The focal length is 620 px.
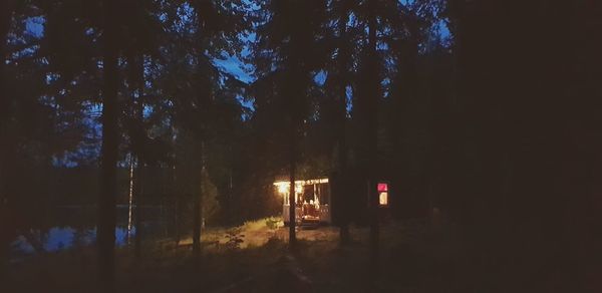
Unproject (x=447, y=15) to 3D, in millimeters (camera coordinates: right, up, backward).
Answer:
(4063, 3619, -17062)

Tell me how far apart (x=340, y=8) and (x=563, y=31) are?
6.94 metres

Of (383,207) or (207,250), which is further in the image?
(383,207)

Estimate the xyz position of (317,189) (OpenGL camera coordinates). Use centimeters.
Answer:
(99, -256, -3703)

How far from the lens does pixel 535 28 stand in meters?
13.0

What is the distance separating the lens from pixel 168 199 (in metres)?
23.5

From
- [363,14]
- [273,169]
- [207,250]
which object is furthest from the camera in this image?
[273,169]

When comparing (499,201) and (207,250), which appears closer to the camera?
(499,201)

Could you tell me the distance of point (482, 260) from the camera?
573 inches

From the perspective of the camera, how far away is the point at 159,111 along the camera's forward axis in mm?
19266

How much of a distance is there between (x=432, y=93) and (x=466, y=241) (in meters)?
8.28

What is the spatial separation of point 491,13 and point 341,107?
34.1ft

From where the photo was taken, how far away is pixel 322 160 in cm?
4225

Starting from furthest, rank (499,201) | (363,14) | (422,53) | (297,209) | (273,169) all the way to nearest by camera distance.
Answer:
(273,169), (297,209), (422,53), (363,14), (499,201)

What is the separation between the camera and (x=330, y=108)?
25.1 meters

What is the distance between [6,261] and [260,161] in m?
33.7

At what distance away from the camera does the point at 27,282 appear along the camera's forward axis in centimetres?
1242

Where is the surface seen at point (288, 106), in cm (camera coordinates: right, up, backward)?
(-39, 125, -1944)

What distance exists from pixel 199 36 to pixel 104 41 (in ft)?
20.2

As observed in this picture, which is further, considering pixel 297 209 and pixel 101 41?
pixel 297 209

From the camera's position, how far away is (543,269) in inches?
498

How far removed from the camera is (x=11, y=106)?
36.3 ft

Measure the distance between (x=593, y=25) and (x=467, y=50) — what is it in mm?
2978
